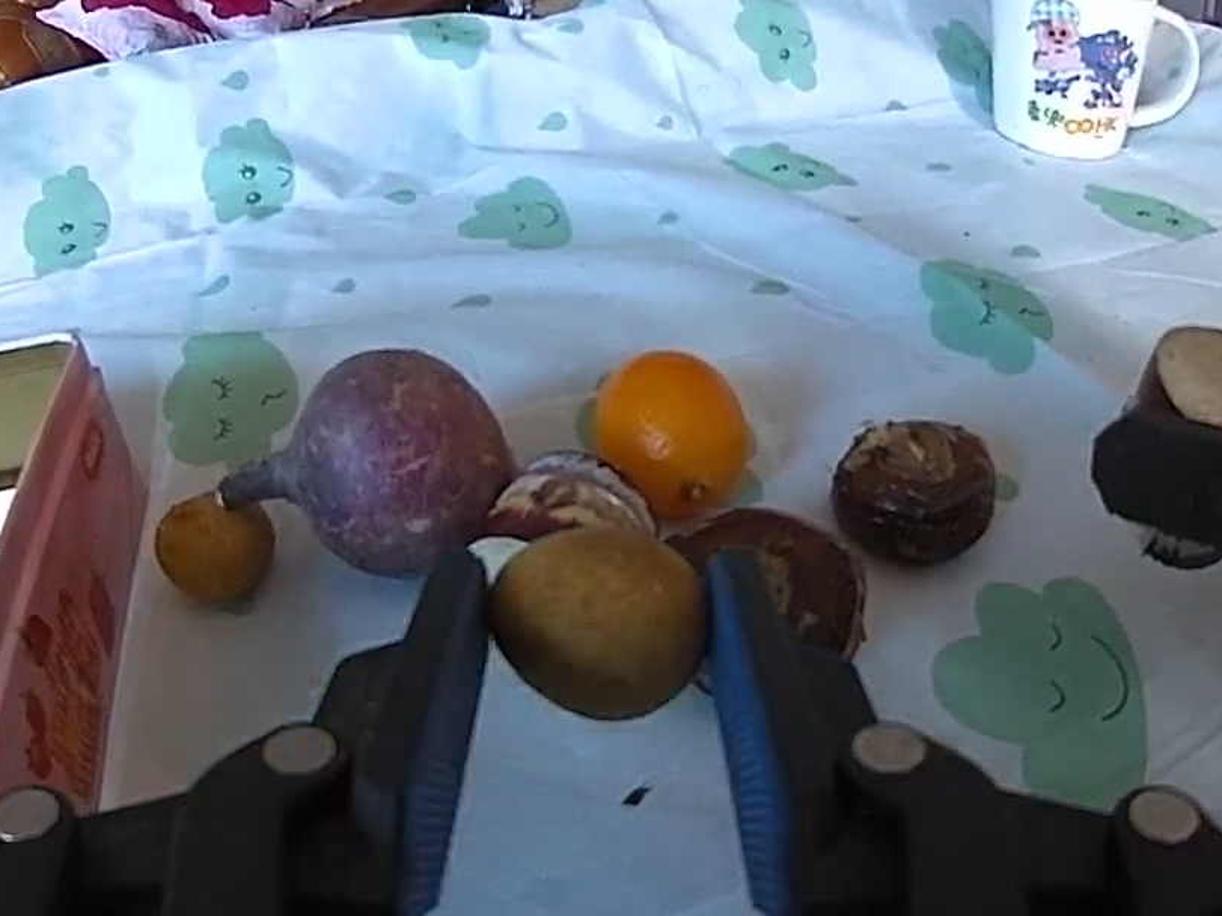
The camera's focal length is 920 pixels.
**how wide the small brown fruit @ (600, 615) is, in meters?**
Close to 0.026 meters.

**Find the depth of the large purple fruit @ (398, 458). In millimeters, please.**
174 millimeters from the camera.

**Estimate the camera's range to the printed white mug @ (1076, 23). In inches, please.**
Its depth is about 15.0 inches.

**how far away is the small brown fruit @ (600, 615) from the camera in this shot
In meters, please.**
Estimated at 0.108 meters.

